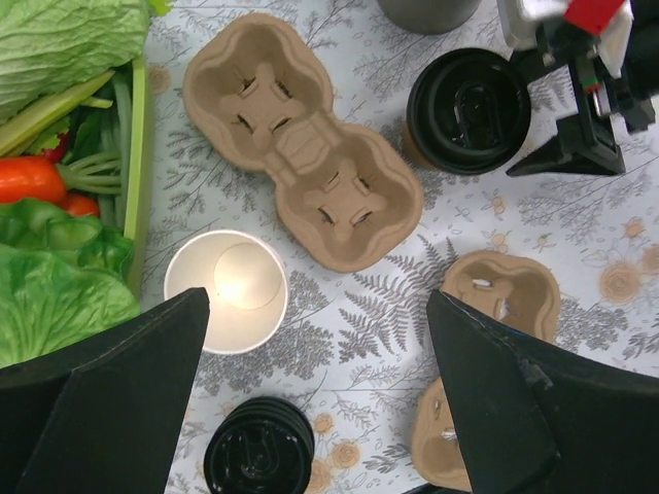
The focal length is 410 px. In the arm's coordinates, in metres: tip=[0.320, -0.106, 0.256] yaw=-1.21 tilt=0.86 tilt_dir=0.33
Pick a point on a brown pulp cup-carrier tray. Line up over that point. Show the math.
Brown pulp cup-carrier tray: at (257, 90)
Where the gripper would land: (312, 264)
Offset right in the image ≈ -0.049 m
Offset up in the image ≈ 0.152 m
Image right, in the arm's axes = (cos(yaw), sin(yaw)) = (cos(-1.21), sin(-1.21)) = (0.353, -0.936)
Image up, in the arm's axes = (-sin(yaw), cos(yaw)) = (0.936, 0.353)
Move = offset right × image right + offset up × image up = -0.049 × (0.353, -0.936) + 0.152 × (0.936, 0.353) = (0.125, 0.100) m
Target = tip + move = (0.320, -0.106) + (0.125, 0.100) = (0.445, -0.006) m
Distance to move = √(0.125² + 0.100²) = 0.160 m
Already lined up (within 0.02 m)? 0.160 ≥ 0.02, so no
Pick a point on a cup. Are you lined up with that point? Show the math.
Cup: at (241, 272)
Where the gripper would land: (312, 264)
Offset right in the image ≈ -0.066 m
Offset up in the image ≈ -0.007 m
Image right, in the arm's axes = (cos(yaw), sin(yaw)) = (cos(-1.21), sin(-1.21)) = (0.353, -0.936)
Image up, in the arm's axes = (-sin(yaw), cos(yaw)) = (0.936, 0.353)
Move = offset right × image right + offset up × image up = -0.066 × (0.353, -0.936) + (-0.007) × (0.936, 0.353) = (-0.030, 0.059) m
Target = tip + move = (0.320, -0.106) + (-0.030, 0.059) = (0.290, -0.047) m
Distance to move = √((-0.030)² + 0.059²) = 0.066 m
Lined up (within 0.02 m)? 0.066 ≥ 0.02, so no
